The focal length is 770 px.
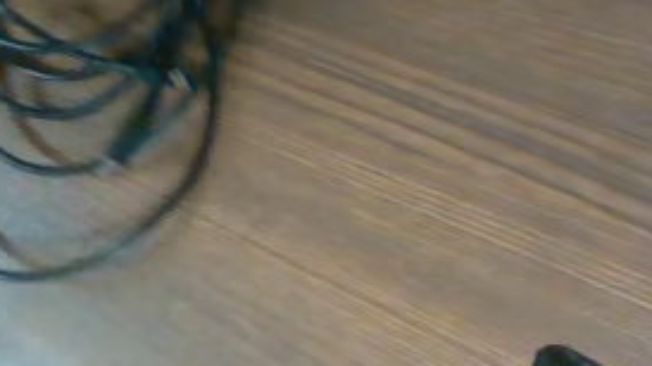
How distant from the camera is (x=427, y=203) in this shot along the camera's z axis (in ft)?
1.163

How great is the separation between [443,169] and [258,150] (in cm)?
8.7

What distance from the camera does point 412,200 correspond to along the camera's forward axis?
356 millimetres

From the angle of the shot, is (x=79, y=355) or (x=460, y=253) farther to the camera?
(x=79, y=355)

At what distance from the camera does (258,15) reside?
1.291 feet

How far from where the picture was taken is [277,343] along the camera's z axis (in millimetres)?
363

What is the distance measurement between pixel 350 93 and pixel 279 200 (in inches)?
2.39

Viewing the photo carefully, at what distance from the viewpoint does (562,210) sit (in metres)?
0.339

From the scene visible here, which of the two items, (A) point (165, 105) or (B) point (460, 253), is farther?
(A) point (165, 105)

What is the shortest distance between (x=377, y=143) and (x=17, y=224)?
0.205 meters

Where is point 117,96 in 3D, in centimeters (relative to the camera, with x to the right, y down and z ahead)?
(-11.3, -4.7, 41.1)

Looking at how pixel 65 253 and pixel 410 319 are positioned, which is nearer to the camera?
pixel 410 319

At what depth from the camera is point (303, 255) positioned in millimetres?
366

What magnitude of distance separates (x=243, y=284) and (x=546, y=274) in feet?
0.424

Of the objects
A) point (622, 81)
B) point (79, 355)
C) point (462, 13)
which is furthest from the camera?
point (79, 355)

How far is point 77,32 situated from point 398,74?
18.8 cm

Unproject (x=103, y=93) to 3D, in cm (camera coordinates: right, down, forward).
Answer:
(-12.3, -4.9, 41.4)

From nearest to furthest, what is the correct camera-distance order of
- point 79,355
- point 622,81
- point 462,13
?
1. point 622,81
2. point 462,13
3. point 79,355

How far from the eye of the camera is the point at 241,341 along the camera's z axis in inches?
14.49

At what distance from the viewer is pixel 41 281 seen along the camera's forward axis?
406mm

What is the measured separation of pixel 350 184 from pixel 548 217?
82 mm

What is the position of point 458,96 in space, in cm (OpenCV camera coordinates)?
(5.6, -3.9, 35.8)

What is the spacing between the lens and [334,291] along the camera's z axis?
0.360 metres
